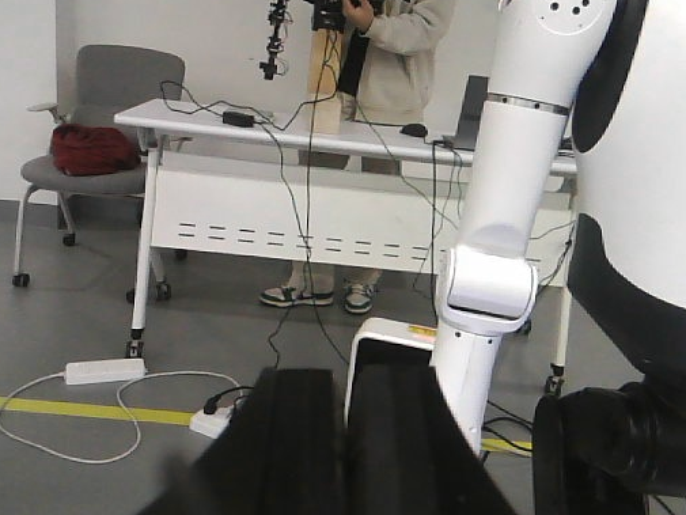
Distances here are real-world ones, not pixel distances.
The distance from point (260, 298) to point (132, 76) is 4 feet.
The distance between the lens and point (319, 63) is 7 feet.
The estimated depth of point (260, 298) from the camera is 9 feet.
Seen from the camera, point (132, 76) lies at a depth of 10 feet.
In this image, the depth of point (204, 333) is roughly 8 feet.
